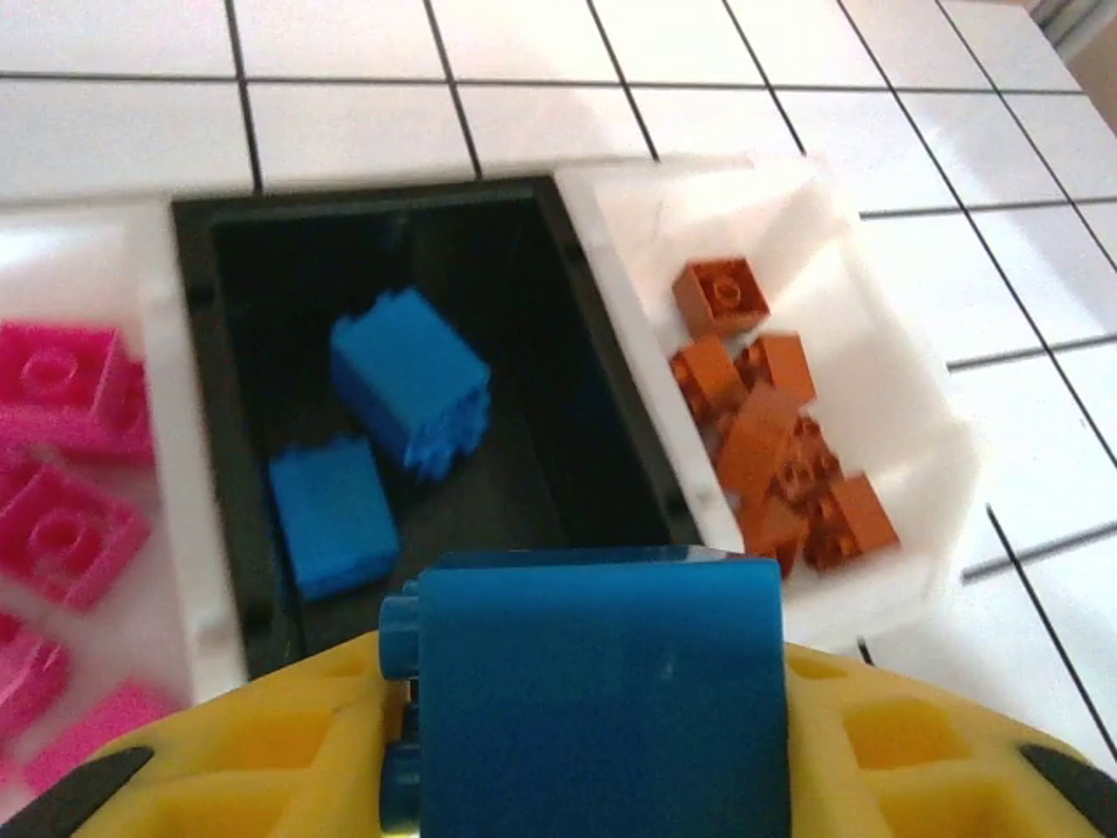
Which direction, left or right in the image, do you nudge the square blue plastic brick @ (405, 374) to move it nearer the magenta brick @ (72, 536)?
left
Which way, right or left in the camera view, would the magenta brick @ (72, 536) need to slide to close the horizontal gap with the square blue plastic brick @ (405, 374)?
right
